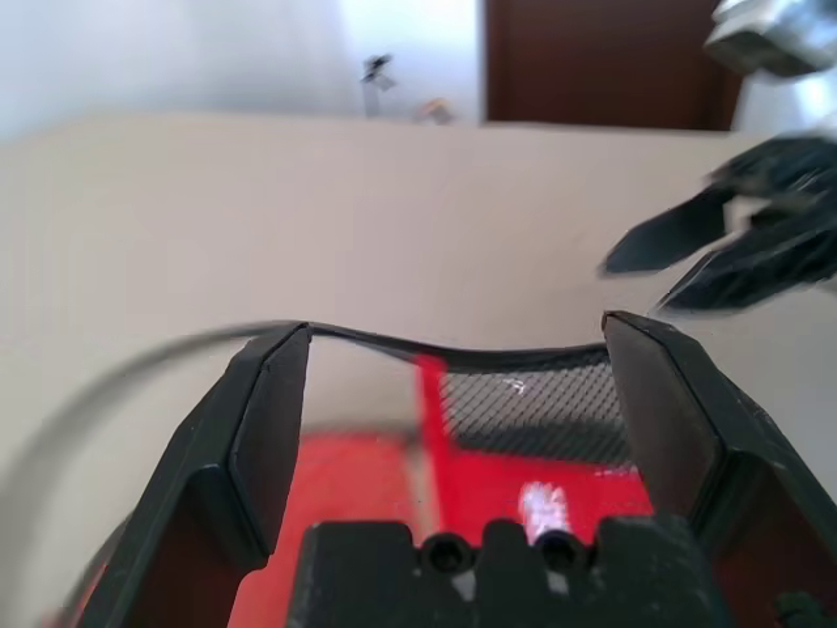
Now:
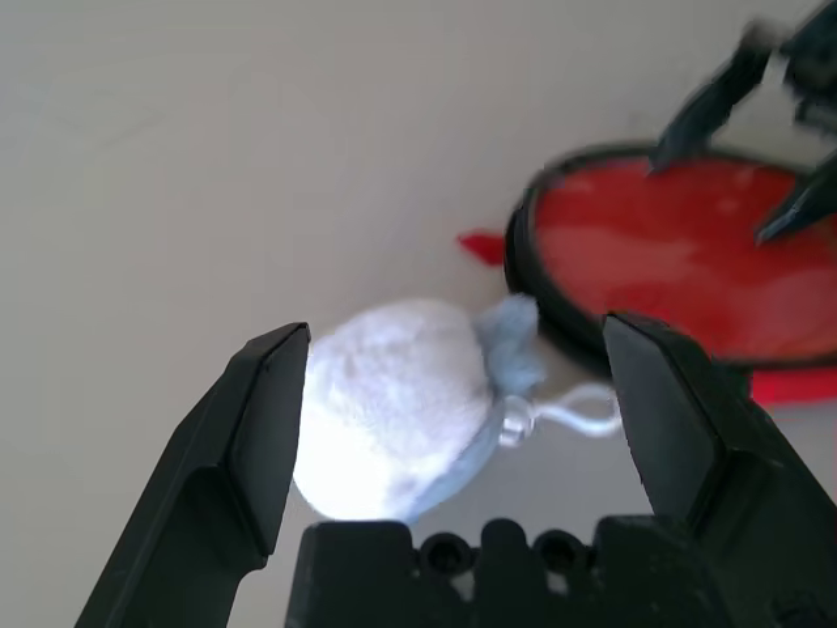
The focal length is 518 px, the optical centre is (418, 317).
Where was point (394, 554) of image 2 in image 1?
on the gripper
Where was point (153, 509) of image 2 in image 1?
on the gripper
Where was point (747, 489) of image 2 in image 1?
on the gripper
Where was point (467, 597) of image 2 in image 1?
on the gripper
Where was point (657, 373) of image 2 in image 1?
on the gripper
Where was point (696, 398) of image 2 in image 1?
on the gripper
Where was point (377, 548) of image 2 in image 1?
on the gripper
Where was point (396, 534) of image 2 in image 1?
on the gripper
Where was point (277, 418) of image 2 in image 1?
on the gripper
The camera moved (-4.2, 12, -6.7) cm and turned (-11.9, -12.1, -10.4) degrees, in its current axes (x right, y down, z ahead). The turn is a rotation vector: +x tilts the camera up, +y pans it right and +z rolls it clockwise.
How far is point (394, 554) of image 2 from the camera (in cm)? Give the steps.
Same point in image 1: it moves with the camera, so can't triangulate
Depth by eye ≈ 6.0 cm
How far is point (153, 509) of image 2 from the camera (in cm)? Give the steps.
Same point in image 1: it moves with the camera, so can't triangulate
Depth by eye ≈ 7.0 cm
